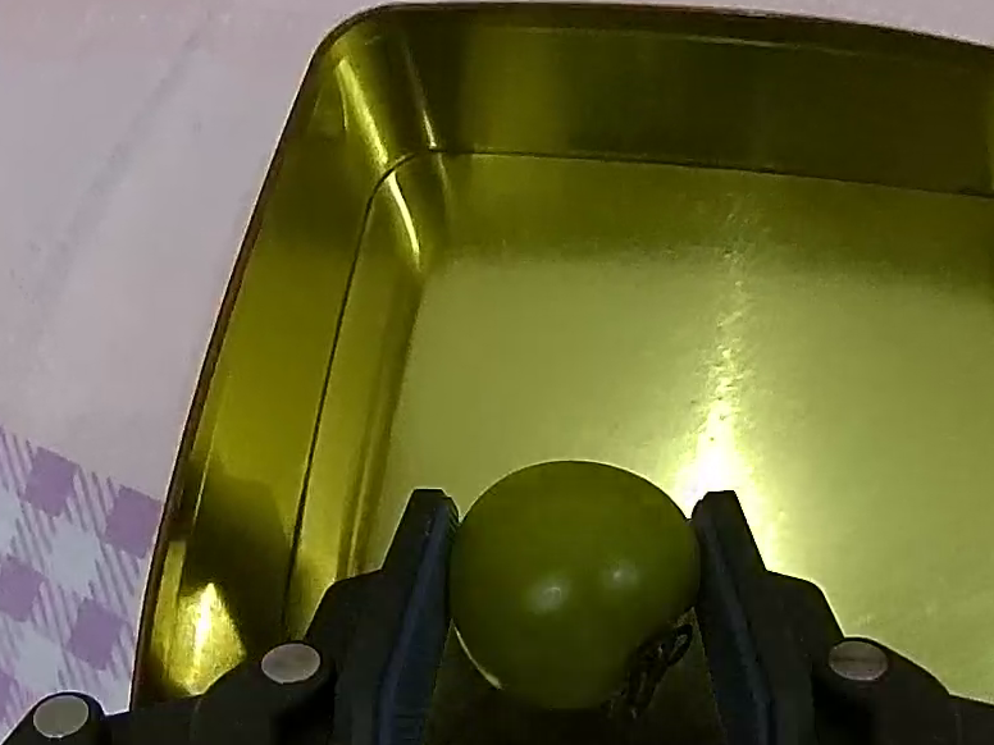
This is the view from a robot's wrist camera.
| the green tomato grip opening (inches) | 1.3 |
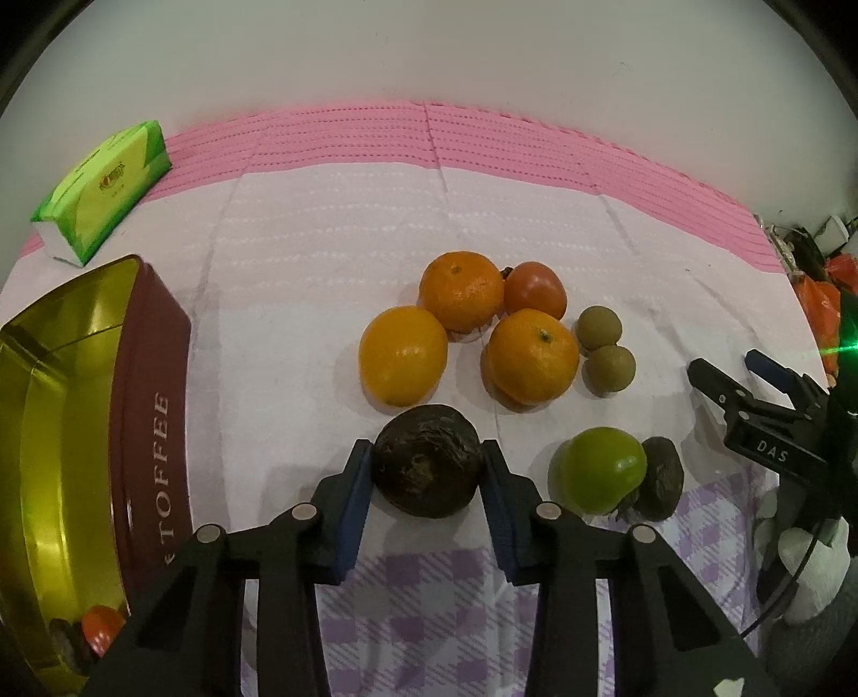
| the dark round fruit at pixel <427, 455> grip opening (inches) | 1.4 |
